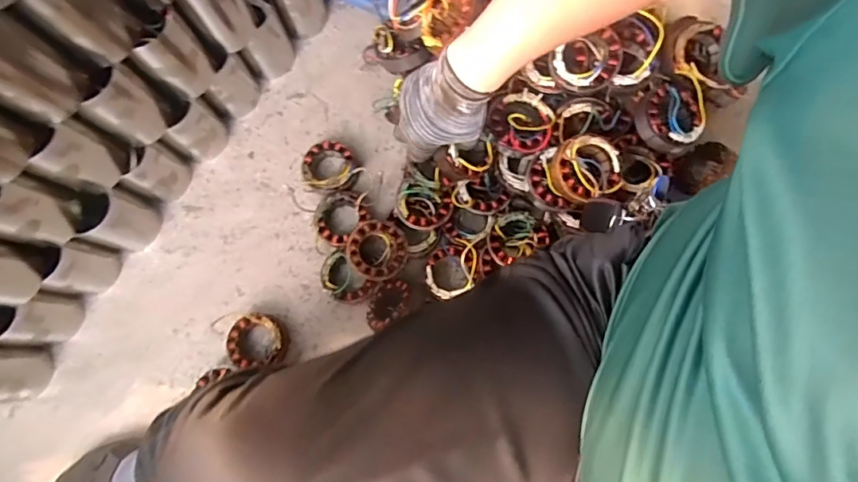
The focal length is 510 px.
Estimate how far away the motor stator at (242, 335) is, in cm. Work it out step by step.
Edge pixels: (225, 340), (289, 340)
True size: about 9.7 cm
Apparent size = 289 - 225 = 64 px
Depth = focal length * true size / apparent size = 510 * 9.7 / 64 = 77.3 cm
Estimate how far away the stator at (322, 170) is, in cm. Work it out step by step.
Edge pixels: (300, 166), (359, 166)
True size: about 9.6 cm
Apparent size = 359 - 300 = 59 px
Depth = focal length * true size / apparent size = 510 * 9.6 / 59 = 83.0 cm
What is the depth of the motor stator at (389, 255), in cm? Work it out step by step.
Edge pixels: (344, 250), (407, 250)
True size: about 9.3 cm
Apparent size = 407 - 344 = 63 px
Depth = focal length * true size / apparent size = 510 * 9.3 / 63 = 75.3 cm
